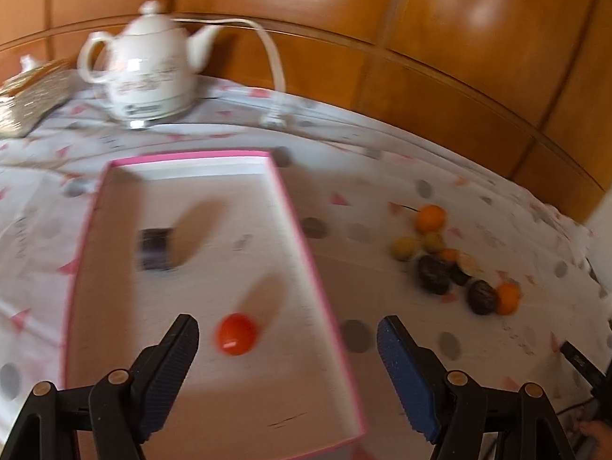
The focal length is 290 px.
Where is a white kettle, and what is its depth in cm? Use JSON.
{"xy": [154, 61], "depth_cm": 31.2}
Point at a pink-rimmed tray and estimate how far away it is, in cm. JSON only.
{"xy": [283, 401], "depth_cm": 17.4}
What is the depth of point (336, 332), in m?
0.187
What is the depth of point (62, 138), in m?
0.324
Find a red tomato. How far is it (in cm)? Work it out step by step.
Pixel: (236, 334)
Endpoints: (222, 320), (250, 349)
Size in the image = sqrt((250 - 222)^2 + (349 - 320)^2) = 40 px
Actual size: about 2.6 cm
Distance = focal length * actual size / size in the image = 290 * 2.6 / 40 = 18.9 cm
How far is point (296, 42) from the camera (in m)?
0.400
